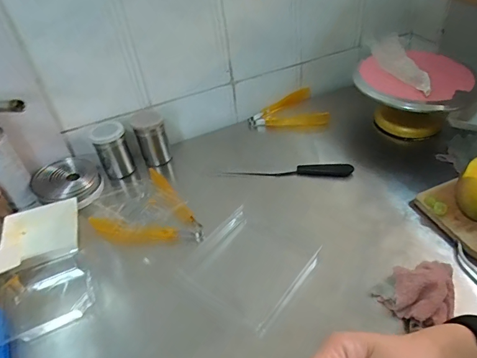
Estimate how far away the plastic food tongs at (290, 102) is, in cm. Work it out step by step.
Edges: (248, 118), (330, 118)
True size ≈ 21.1 cm
Size in pixels = 330 - 248 = 82 px
Focal length ≈ 380 px
Distance from the camera = focal length · true size / size in pixels = 380 · 21.1 / 82 = 97.8 cm
